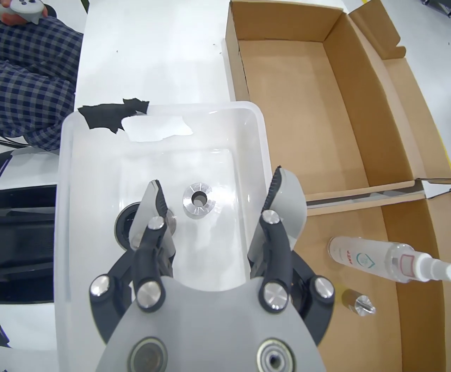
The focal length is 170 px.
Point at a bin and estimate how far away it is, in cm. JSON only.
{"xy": [67, 183], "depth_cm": 15.0}
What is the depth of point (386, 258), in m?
0.16
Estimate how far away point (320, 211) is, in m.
0.18
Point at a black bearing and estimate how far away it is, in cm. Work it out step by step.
Position in the image: (121, 225)
Opposite edges: (120, 246), (129, 205)
Size in the image = sqrt((129 - 120)**2 + (246 - 205)**2) = 42 px
True size ~ 4.0 cm
Distance from the camera = focal length * true size / size in the image = 170 * 4.0 / 42 = 16.2 cm
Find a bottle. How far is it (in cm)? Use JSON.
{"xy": [373, 258], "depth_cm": 16.9}
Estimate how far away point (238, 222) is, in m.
0.24
